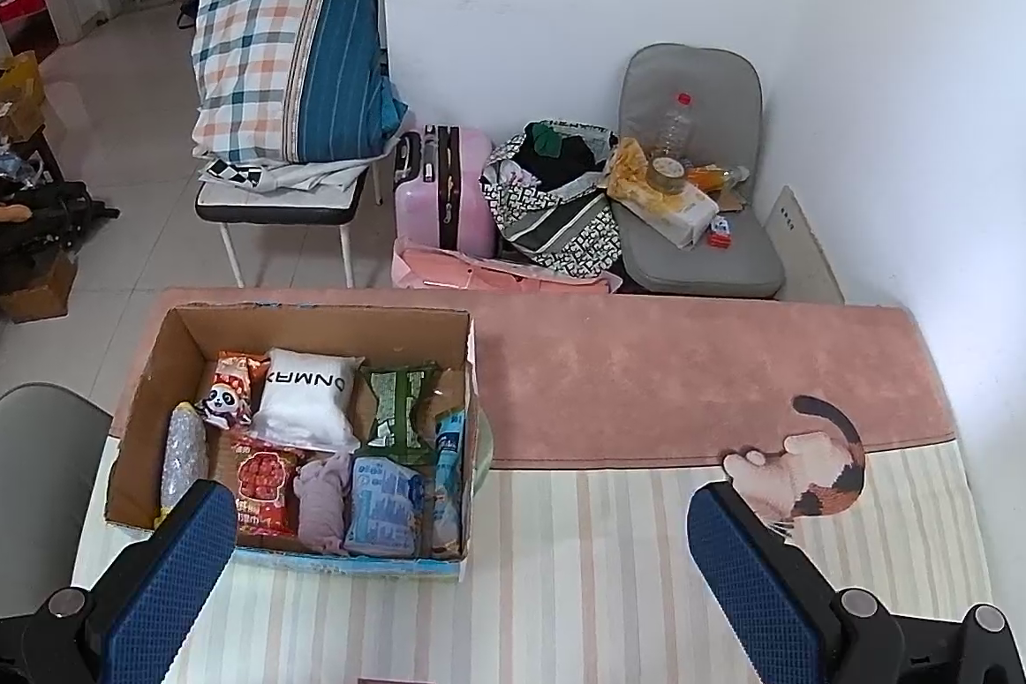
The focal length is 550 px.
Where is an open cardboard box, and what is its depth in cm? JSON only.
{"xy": [138, 426], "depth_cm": 47.0}
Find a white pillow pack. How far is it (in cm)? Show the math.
Pixel: (306, 399)
Opposite edges: (303, 449), (314, 354)
Span in the image = sqrt((314 - 303)^2 + (449 - 354)^2) = 96 px
Real span: about 10.1 cm
Depth = focal length * real span / span in the image = 550 * 10.1 / 96 = 57.9 cm
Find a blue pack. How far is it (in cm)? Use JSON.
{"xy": [382, 505], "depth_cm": 48.0}
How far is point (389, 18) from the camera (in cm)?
111.0
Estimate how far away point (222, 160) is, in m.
1.23
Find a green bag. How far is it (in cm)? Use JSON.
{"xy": [400, 404], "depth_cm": 53.7}
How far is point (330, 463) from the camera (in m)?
0.51
